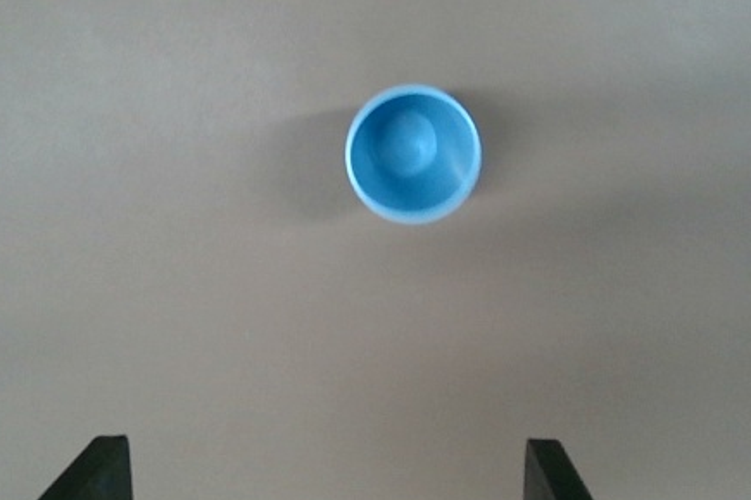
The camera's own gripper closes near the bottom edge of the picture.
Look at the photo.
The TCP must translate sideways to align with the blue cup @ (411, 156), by 4.0 cm to the right.
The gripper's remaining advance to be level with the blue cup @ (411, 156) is 33.1 cm.
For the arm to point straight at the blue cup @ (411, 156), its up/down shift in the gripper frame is 8.5 cm up.
